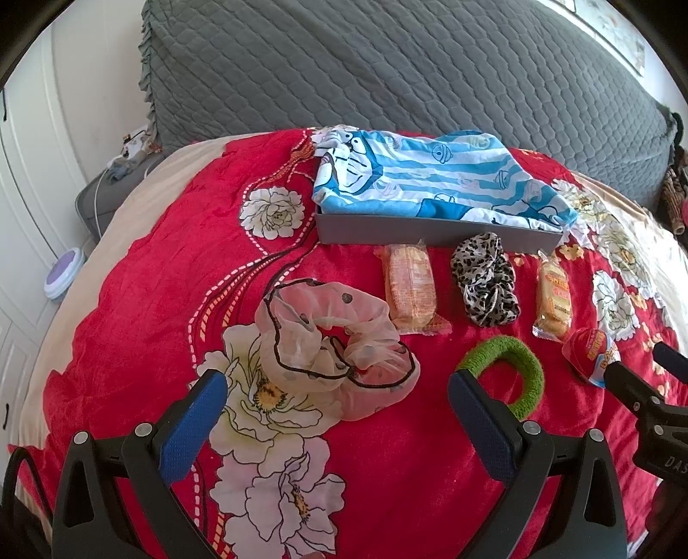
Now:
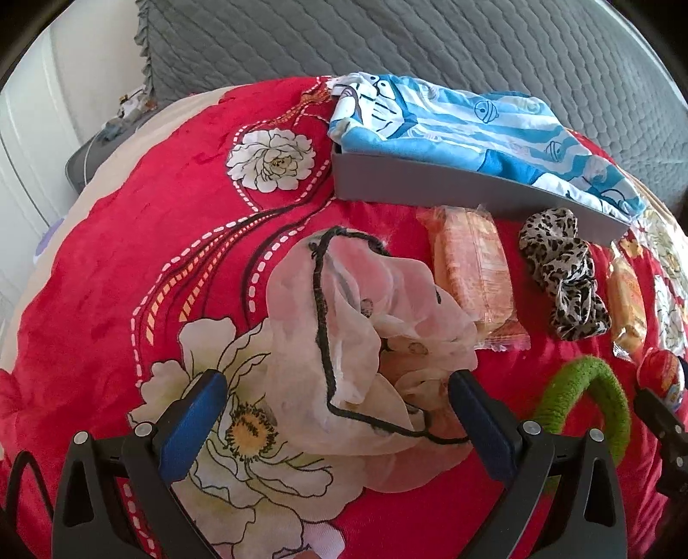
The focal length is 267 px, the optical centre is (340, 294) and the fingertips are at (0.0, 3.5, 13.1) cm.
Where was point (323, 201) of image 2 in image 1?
[312, 245]
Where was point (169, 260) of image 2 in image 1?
[209, 288]
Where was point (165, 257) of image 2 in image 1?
[206, 286]
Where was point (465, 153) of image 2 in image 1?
[406, 205]
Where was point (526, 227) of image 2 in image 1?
[456, 251]
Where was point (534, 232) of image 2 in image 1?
[461, 254]
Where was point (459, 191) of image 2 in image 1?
[404, 231]
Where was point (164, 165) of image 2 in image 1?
[188, 216]
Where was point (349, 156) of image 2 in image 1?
[326, 215]
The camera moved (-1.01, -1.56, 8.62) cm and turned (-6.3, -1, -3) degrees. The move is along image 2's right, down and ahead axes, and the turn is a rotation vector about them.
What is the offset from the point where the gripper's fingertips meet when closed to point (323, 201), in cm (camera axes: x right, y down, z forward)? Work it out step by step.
Match in image 1: (312, 245)
Lens distortion: too large to triangulate
Estimated depth ≈ 19.8 cm
Right of the camera ≈ -1.3 cm
Down from the camera ≈ -7.2 cm
From the fingertips = (right, down, depth) - fingertips = (-1.3, -7.2, 19.8) - (0.0, 3.5, 13.1) = (-1.3, -10.7, 6.7) cm
Would closing now pinch that exact spot? no
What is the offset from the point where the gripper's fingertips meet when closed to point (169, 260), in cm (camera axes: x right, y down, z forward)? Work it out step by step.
Match in image 1: (209, 288)
Lens distortion: too large to triangulate
Estimated depth ≈ 14.2 cm
Right of the camera ≈ -10.8 cm
Down from the camera ≈ -2.2 cm
From the fingertips = (right, down, depth) - fingertips = (-10.8, -2.2, 14.2) - (0.0, 3.5, 13.1) = (-10.8, -5.7, 1.1) cm
Would closing now pinch that exact spot? no
